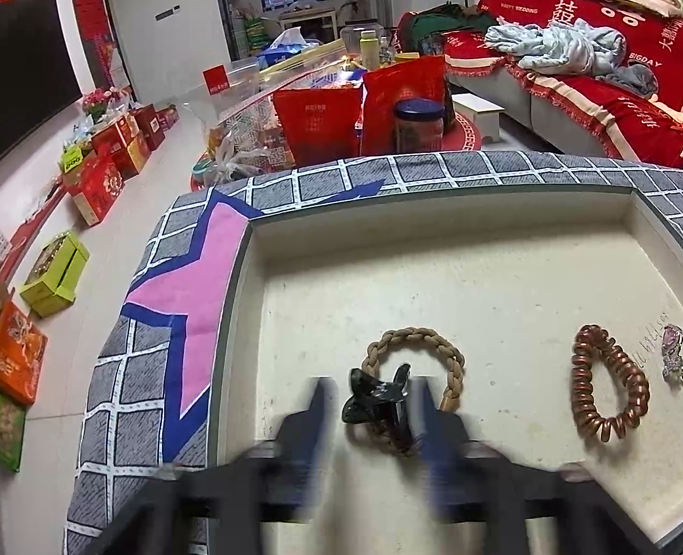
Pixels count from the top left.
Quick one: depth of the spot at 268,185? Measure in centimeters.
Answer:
Approx. 28.9 cm.
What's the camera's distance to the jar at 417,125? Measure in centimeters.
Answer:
Approx. 53.8 cm.
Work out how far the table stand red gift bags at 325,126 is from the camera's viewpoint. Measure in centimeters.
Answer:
Approx. 54.6 cm.
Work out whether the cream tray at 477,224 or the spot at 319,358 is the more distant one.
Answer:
The cream tray at 477,224.
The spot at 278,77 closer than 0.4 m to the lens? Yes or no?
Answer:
No.
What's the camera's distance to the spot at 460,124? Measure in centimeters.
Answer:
Approx. 80.3 cm.
